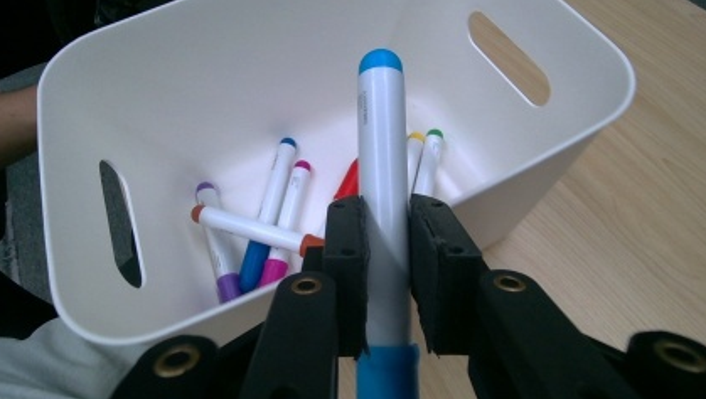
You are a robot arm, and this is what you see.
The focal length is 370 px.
### Does the marker at (x=383, y=155) lie beyond 20 cm of the camera?
no

### whether the spot at pixel (x=213, y=73) is farther from the viewer than the spot at pixel (x=263, y=356)
yes

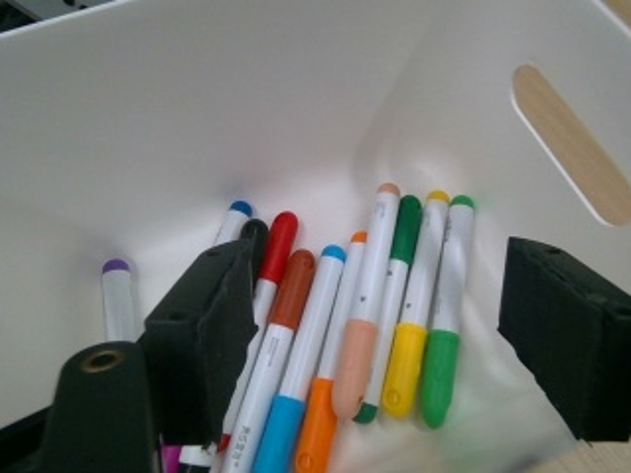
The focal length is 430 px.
### Does the markers at (x=318, y=326) lie beyond 13 cm of the camera?
yes

### whether the spot at pixel (x=525, y=64) is farther from the viewer than the slot handle at (x=576, y=144)
no

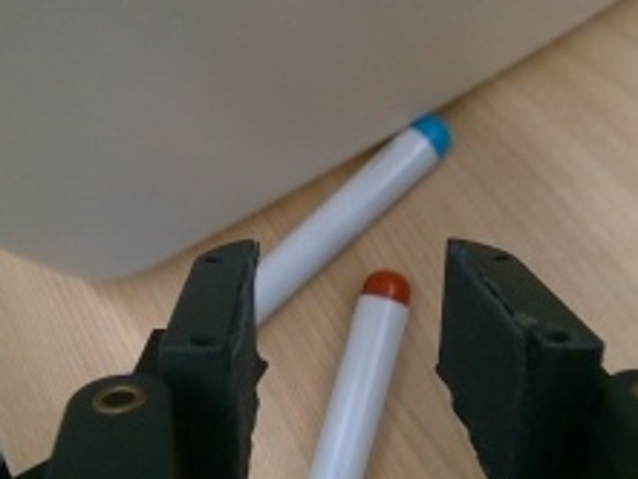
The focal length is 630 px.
### Does the red marker at (x=350, y=408) lie beyond 12 cm of the camera?
yes

### whether the white bin at (x=163, y=59) is farther from the viewer than the spot at pixel (x=264, y=440)
no

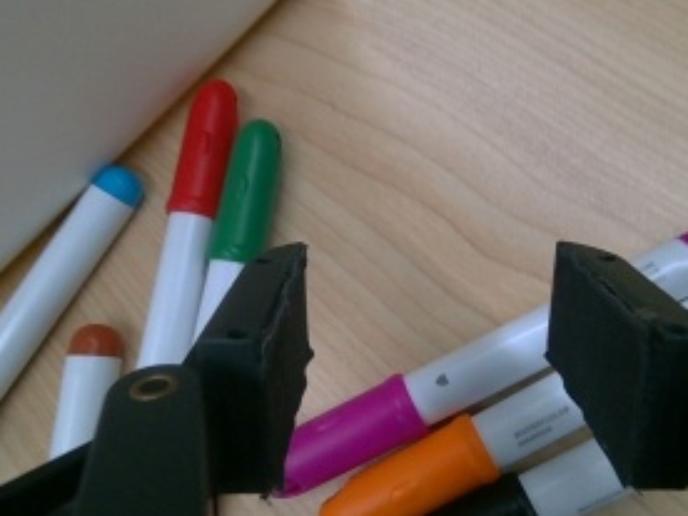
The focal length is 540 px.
### Does the red marker at (x=195, y=155) lie beyond 40 cm of the camera?
no

### whether the bin wall at (x=8, y=95) is farther from the viewer than the spot at pixel (x=599, y=342)
yes

